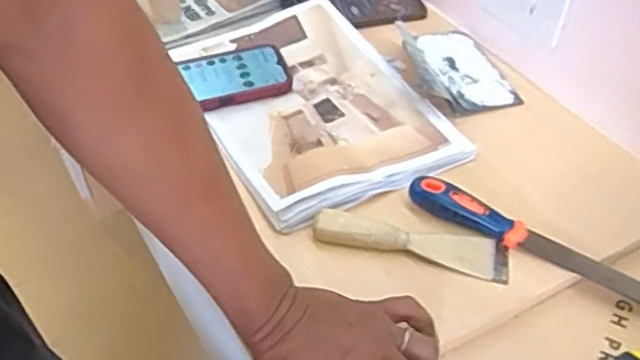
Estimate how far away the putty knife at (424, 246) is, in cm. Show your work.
Edges: (315, 218), (508, 264)
True span parallel to the image plane ≈ 17.0 cm
Apparent span = √((508 − 315)² + (264 − 218)²) = 198 px
Focal length ≈ 660 px
Depth = focal length × true span / apparent span = 660 × 17.0 / 198 = 56.7 cm
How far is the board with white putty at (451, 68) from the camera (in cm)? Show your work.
Edges: (396, 23), (522, 102)
True span parallel to the image plane ≈ 16.4 cm
Apparent span = √((522 − 396)² + (102 − 23)²) = 149 px
Depth = focal length × true span / apparent span = 660 × 16.4 / 149 = 72.6 cm
